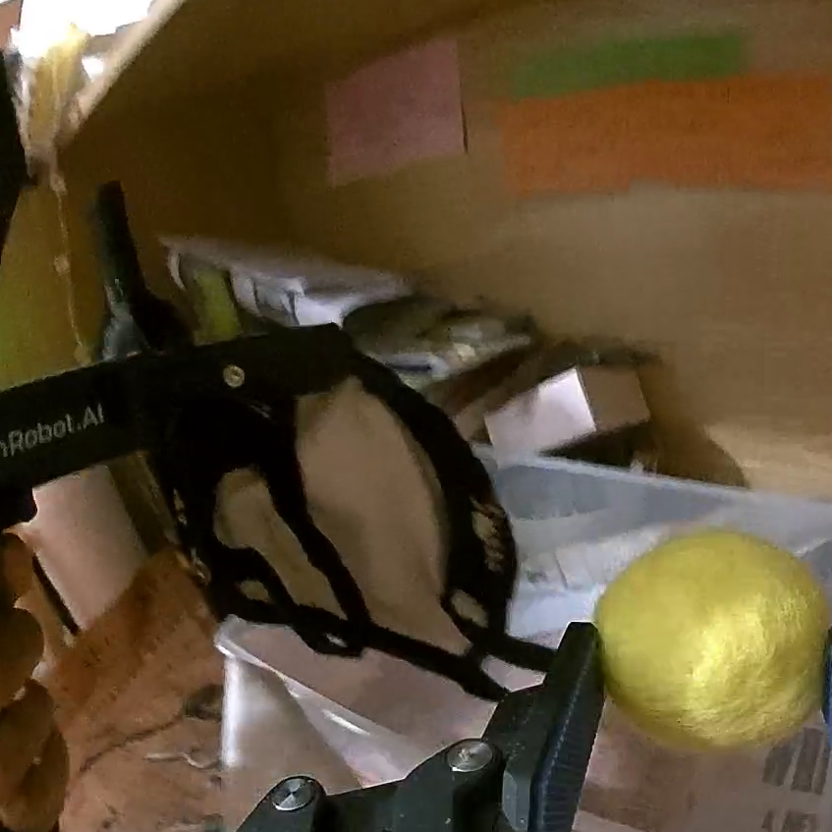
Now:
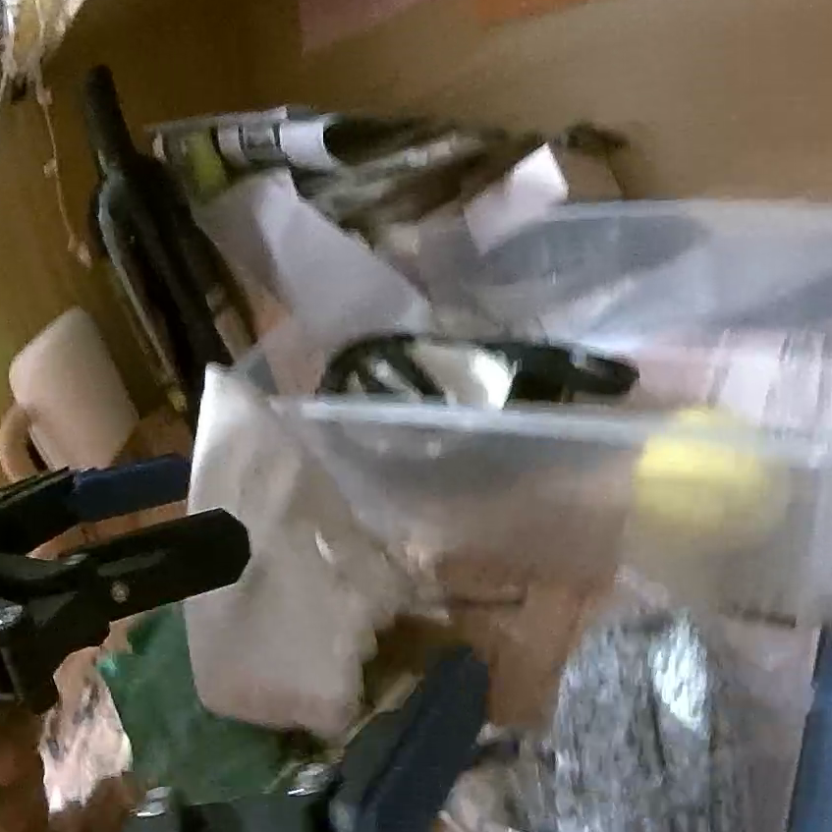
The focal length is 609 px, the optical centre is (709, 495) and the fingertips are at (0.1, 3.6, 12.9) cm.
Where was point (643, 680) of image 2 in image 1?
out of view
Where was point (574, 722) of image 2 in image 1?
out of view
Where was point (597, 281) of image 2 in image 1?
[619, 528]
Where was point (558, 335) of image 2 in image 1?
[577, 587]
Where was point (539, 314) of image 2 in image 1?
[557, 552]
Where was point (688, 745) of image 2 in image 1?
out of view
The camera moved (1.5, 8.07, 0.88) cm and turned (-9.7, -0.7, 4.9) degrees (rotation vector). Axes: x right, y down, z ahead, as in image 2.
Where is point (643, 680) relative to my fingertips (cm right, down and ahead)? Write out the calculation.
Match in image 1: out of view, so can't triangulate
Depth by eye ≈ 12.8 cm
Right of the camera = (x - centre x) · depth / focal length = (643 - 709) · 12.8 / 609 = -1.4 cm
Down from the camera = (y - centre y) · depth / focal length = (680 - 495) · 12.8 / 609 = 3.9 cm
From the fingertips = (right, down, depth) - fingertips = (-1.4, 3.9, 12.8) - (0.1, 3.6, 12.9) = (-1.5, 0.3, -0.1) cm
Between the fingers? yes
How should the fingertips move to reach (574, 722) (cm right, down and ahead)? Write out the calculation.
Match in image 1: out of view, so can't triangulate
Depth by eye ≈ 12.5 cm
Right of the camera ≈ -3.0 cm
Down from the camera ≈ 5.0 cm
From the fingertips = (right, down, depth) - fingertips = (-3.0, 5.0, 12.5) - (0.1, 3.6, 12.9) = (-3.1, 1.4, -0.4) cm
Between the fingers? maybe
